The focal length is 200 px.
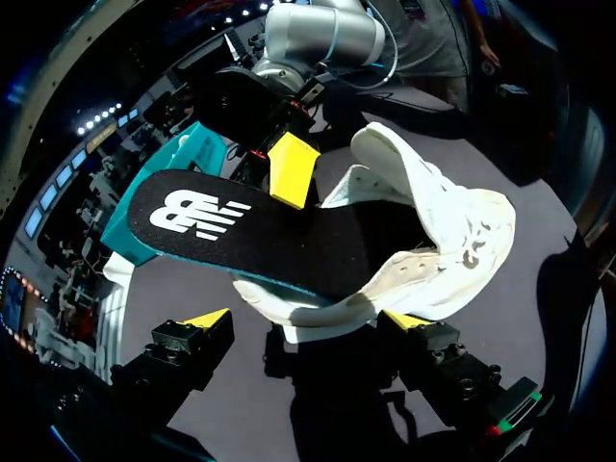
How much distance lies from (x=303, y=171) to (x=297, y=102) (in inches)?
2.96

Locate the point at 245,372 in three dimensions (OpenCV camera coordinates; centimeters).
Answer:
(-7.1, 16.0, 19.3)

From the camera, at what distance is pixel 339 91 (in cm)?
57.9

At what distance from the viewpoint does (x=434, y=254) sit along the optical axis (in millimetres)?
103

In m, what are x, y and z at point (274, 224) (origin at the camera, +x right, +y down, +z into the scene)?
(-0.017, -0.006, 0.110)

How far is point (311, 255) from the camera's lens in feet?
0.381

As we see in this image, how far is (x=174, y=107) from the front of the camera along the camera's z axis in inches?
151.73

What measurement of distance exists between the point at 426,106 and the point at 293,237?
0.519 m

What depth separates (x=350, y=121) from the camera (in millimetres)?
417

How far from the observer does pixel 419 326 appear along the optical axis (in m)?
0.074

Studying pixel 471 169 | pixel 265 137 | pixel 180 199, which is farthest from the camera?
pixel 471 169

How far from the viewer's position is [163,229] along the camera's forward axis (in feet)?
0.221

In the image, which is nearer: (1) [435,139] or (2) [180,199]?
(2) [180,199]

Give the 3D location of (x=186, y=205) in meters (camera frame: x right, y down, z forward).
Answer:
(-0.054, -0.013, 0.080)

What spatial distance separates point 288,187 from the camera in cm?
11.2

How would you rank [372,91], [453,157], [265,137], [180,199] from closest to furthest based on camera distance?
[180,199]
[265,137]
[453,157]
[372,91]

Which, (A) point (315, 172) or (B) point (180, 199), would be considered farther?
(A) point (315, 172)

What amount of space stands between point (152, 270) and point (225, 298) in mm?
273

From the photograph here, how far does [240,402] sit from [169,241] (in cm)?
22.2

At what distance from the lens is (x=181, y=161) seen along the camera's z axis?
1.109 feet

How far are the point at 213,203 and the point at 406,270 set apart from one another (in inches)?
4.28

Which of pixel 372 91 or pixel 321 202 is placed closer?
pixel 321 202

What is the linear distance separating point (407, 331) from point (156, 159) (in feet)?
2.601
